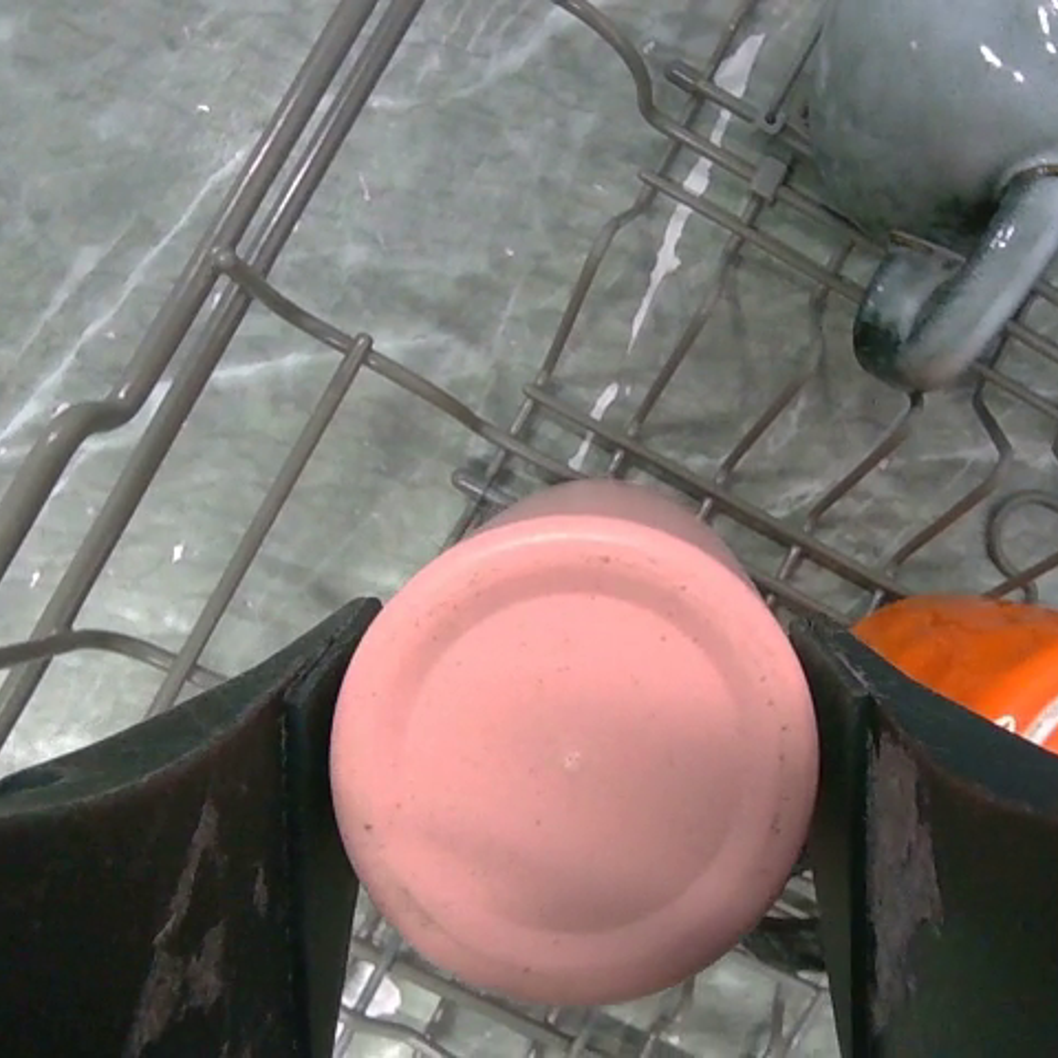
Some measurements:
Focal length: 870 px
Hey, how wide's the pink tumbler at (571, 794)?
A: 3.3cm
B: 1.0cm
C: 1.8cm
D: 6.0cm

D

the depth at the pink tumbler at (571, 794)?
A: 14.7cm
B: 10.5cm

B

